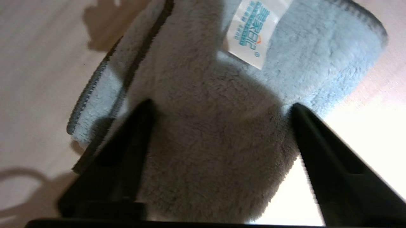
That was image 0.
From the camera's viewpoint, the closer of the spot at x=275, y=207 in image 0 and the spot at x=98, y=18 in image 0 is the spot at x=98, y=18 in image 0.
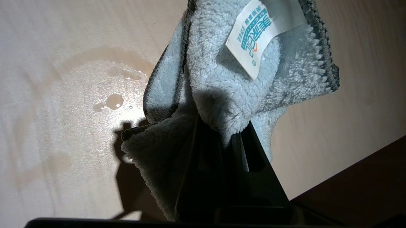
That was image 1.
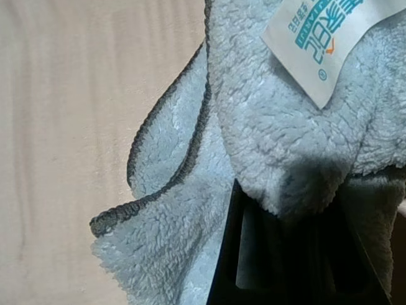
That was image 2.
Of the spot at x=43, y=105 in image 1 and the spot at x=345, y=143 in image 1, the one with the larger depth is the spot at x=345, y=143 in image 1.
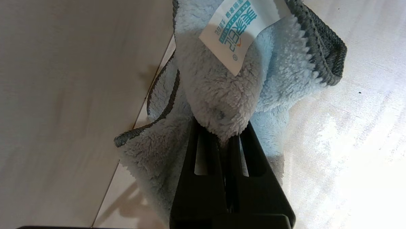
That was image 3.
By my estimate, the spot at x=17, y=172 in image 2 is 216 mm from the camera.
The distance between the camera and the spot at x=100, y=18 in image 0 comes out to 118 mm.
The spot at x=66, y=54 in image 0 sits 120 mm from the camera.
